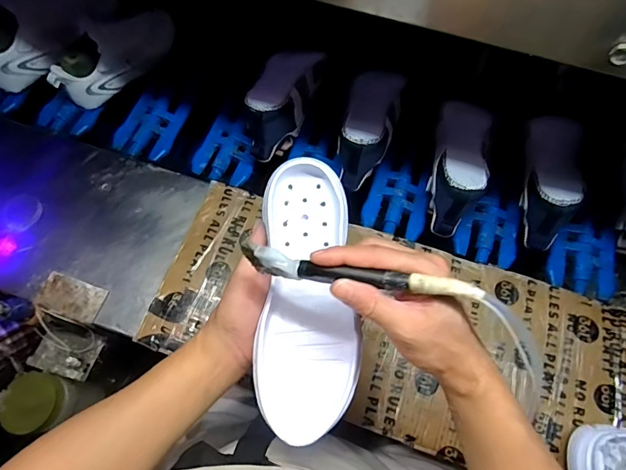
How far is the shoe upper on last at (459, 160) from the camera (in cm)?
60.6
